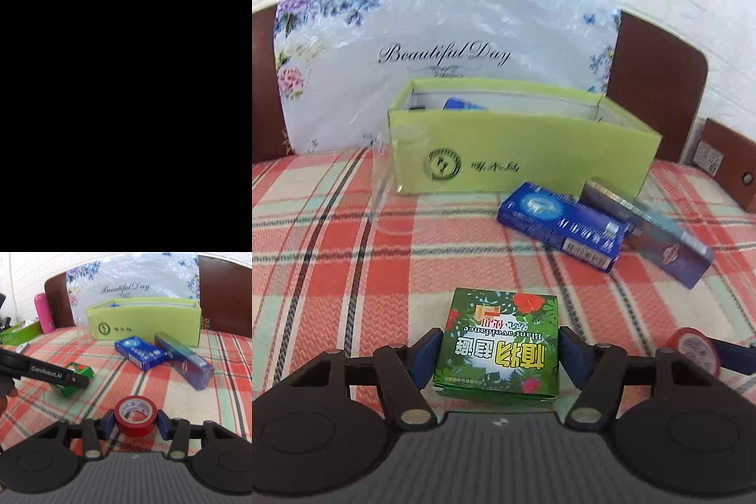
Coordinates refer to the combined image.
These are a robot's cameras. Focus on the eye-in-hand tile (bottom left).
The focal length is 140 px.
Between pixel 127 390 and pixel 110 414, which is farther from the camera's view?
pixel 127 390

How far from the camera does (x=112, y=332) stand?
13.69 inches

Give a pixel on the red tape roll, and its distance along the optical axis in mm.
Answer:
(135, 415), 148 mm

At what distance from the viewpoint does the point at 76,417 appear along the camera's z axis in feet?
0.592

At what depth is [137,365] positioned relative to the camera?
253 mm

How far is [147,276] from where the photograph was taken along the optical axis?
0.356m

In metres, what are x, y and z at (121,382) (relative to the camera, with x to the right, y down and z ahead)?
(-0.007, 0.007, 0.229)

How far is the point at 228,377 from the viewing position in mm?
207

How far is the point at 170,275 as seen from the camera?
331mm

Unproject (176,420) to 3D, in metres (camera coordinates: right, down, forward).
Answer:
(0.036, 0.031, 0.096)

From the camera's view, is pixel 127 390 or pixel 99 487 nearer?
pixel 99 487

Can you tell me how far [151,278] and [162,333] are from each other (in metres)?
0.228

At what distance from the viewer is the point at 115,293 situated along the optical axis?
0.426 m

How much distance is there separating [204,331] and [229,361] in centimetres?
15.8

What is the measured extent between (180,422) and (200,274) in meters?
0.426

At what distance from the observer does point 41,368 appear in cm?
11.5

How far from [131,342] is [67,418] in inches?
7.83

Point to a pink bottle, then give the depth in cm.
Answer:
[44, 313], 51.7 cm
